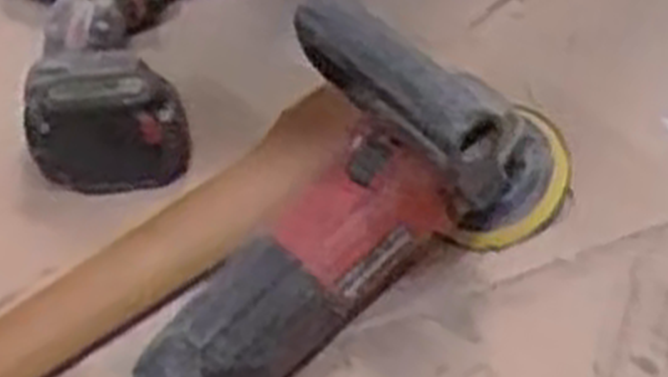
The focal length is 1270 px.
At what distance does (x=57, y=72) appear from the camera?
76.4 centimetres

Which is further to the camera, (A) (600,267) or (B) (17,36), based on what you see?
(B) (17,36)

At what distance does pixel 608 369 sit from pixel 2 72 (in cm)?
43.1

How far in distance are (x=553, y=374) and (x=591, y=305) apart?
0.167 feet

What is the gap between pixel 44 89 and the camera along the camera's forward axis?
0.75 meters

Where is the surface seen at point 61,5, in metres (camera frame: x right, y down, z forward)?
(-0.170, -0.115, 0.832)

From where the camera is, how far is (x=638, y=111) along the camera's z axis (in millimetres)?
778

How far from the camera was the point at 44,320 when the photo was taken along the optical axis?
745 millimetres

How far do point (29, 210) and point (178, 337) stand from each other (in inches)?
7.11

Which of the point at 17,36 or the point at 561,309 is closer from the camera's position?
the point at 561,309

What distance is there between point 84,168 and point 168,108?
0.06 meters

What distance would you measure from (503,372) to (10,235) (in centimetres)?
30.8

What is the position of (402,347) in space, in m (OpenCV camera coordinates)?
(0.038, 0.088, 0.703)

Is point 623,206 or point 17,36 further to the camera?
point 17,36

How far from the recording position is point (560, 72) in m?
0.81

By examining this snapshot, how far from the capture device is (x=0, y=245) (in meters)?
0.78

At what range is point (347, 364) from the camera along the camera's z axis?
0.70 meters

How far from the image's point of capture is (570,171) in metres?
0.74

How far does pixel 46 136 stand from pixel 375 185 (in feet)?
0.68

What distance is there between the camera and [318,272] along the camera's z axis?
0.67 meters

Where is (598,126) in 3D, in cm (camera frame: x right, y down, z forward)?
(16.4, -3.9, 77.6)
